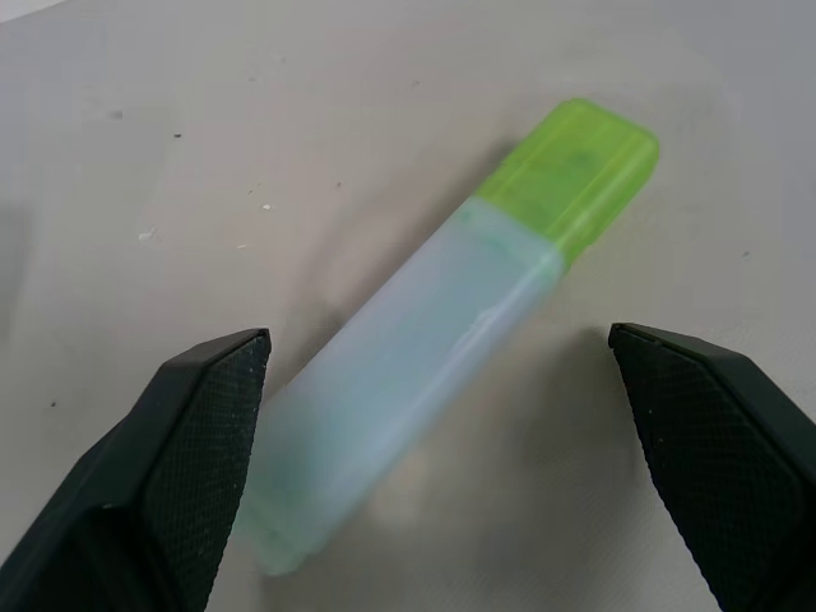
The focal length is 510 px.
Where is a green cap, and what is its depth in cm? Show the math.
Location: (584, 162)
Edge pixels: (529, 134), (618, 212)
Span in the image = √((618 − 529)² + (212 − 134)²) = 118 px
Real span ≈ 2.5 cm
Distance = focal length × real span / span in the image = 510 × 2.5 / 118 = 10.8 cm
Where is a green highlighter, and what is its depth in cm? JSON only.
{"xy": [335, 427], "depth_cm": 8.9}
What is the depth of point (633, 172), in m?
0.10
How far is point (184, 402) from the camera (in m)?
0.07
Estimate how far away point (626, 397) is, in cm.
9.8
